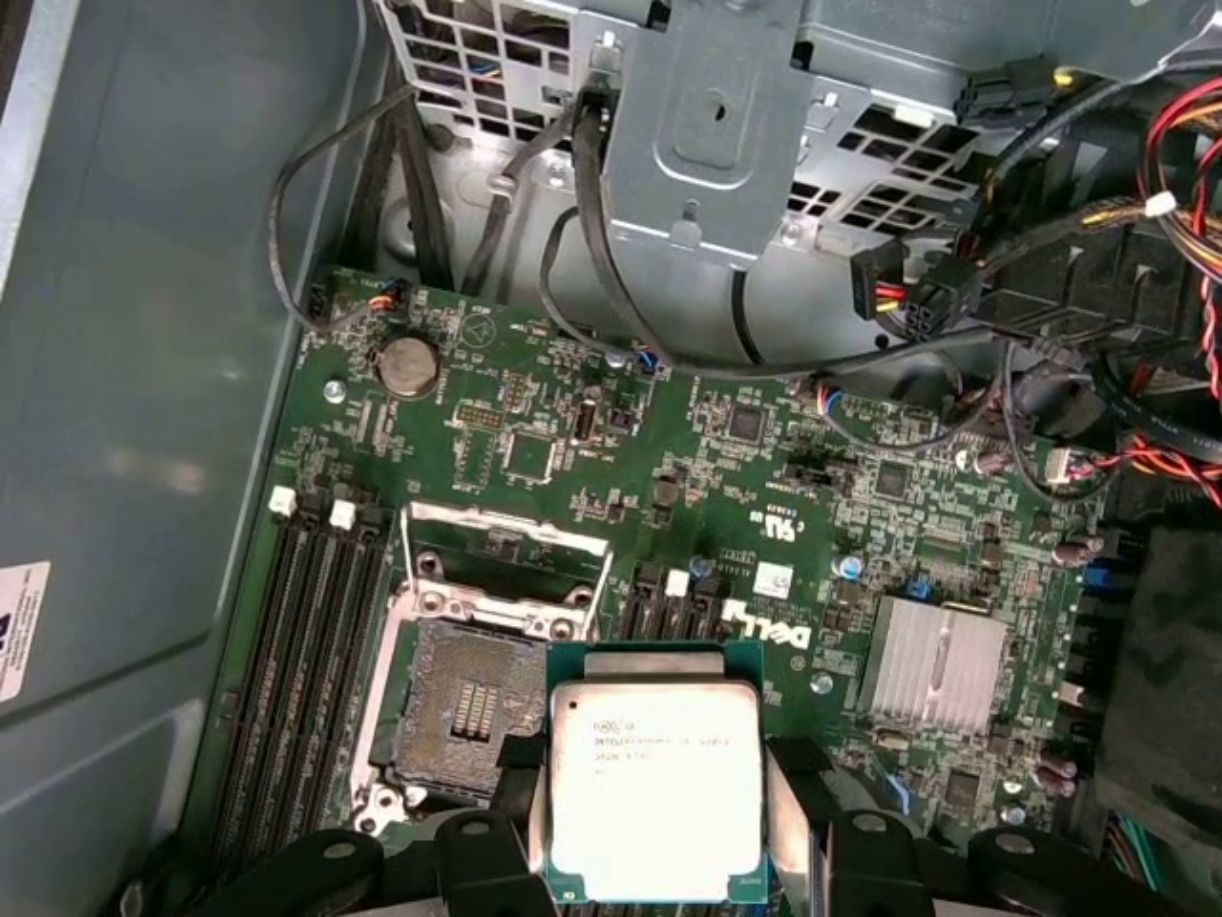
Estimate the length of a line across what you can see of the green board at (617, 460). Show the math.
Real span ≈ 29.2 cm
Edges: (354, 325), (1056, 685)
Apparent span = √((1056 − 354)² + (685 − 325)²) = 789 px
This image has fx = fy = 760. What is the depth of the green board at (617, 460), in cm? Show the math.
Distance = focal length × real span / apparent span = 760 × 29.2 / 789 = 28.1 cm
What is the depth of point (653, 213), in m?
0.194
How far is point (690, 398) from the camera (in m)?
0.276
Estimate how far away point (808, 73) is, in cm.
19.8
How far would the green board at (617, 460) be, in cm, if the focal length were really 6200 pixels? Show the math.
Distance = focal length × real span / apparent span = 6200 × 29.2 / 789 = 229.5 cm
